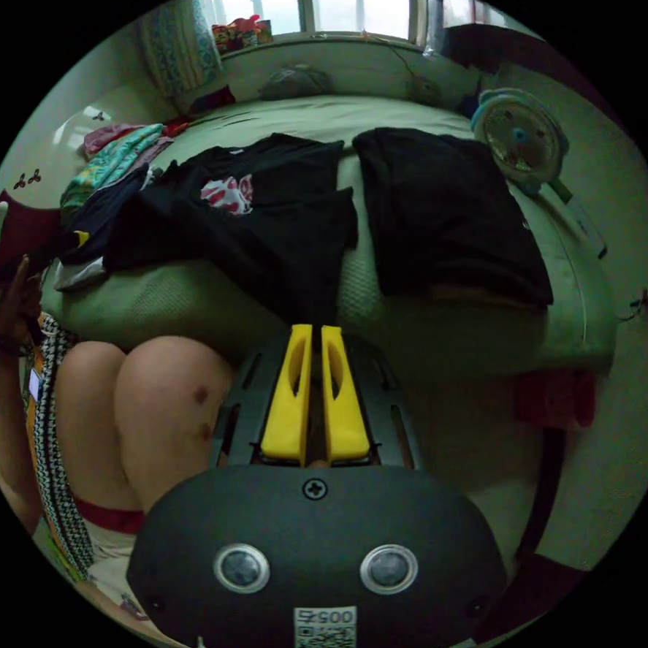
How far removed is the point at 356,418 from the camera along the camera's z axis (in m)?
0.068

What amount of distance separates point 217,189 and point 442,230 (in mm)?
413

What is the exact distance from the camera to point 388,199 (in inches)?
8.06

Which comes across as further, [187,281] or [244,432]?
[187,281]

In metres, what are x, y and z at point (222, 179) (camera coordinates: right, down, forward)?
(-0.220, -0.320, 0.354)

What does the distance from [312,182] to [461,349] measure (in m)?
0.354

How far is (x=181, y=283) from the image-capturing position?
26.2cm

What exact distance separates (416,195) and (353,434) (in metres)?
0.243

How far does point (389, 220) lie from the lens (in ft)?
0.650

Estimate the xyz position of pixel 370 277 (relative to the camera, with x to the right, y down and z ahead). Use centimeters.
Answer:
(5.6, -5.7, 24.0)

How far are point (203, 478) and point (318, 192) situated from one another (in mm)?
364

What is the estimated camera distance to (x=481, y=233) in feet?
0.598

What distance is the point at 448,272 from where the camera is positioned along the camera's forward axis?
0.180 m

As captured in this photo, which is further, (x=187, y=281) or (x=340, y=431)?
(x=187, y=281)

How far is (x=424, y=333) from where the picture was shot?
235 millimetres

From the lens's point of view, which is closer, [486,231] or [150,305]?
[486,231]

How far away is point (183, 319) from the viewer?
25.2cm

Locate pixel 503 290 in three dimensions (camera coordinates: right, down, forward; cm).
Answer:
(21.6, -4.4, 18.9)

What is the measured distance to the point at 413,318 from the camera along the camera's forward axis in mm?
230

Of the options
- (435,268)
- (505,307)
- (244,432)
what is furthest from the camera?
(505,307)

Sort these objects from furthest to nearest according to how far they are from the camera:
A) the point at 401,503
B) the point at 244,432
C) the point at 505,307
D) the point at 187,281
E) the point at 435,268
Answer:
the point at 187,281 → the point at 505,307 → the point at 435,268 → the point at 244,432 → the point at 401,503

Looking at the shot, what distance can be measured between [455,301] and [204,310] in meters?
0.321

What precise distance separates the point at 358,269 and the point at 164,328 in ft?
0.977
